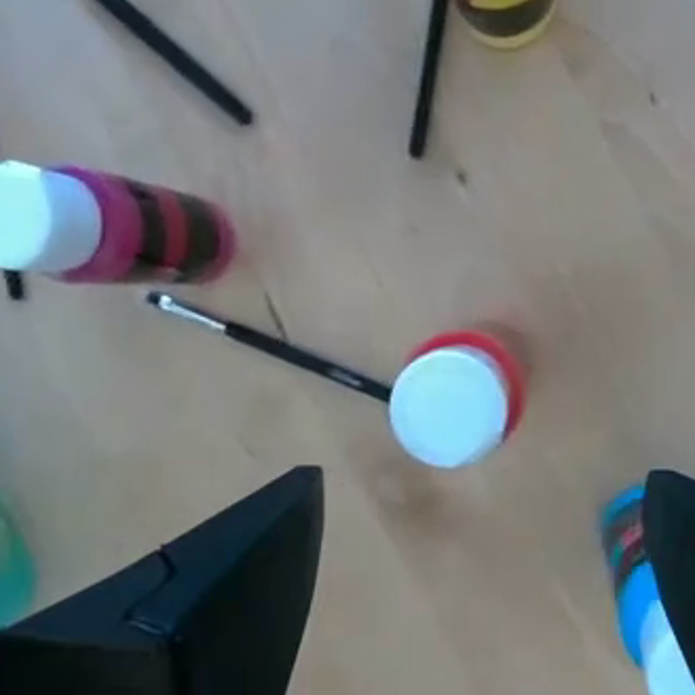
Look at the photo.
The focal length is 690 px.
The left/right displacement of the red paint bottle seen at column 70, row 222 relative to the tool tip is 4 in to the left.
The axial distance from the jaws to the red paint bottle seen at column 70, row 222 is 3 in.
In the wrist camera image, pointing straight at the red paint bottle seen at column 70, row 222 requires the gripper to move up.
